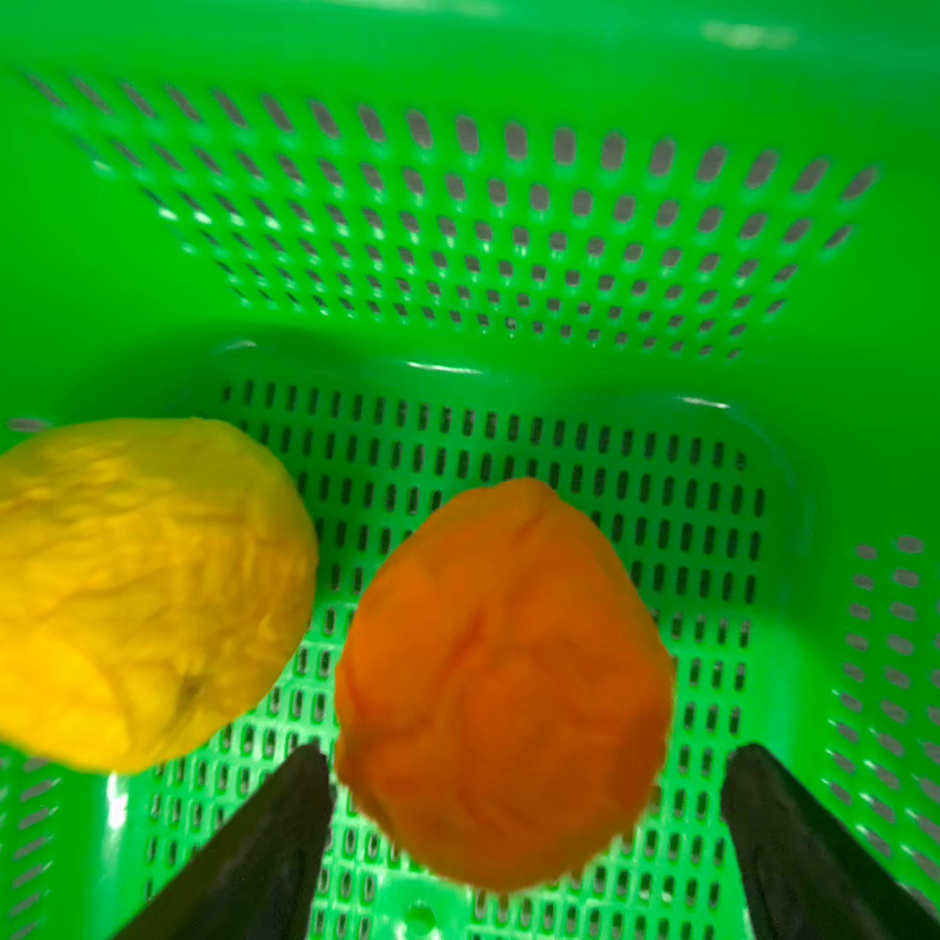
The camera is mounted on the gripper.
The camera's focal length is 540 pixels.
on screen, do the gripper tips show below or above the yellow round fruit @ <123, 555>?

Below.

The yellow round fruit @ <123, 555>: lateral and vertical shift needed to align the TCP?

Left: 8.2 centimetres / up: 2.6 centimetres.

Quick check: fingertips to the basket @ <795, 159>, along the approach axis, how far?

~2.7 centimetres.

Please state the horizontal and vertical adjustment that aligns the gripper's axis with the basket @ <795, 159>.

Right: 3.6 centimetres / up: 8.9 centimetres.

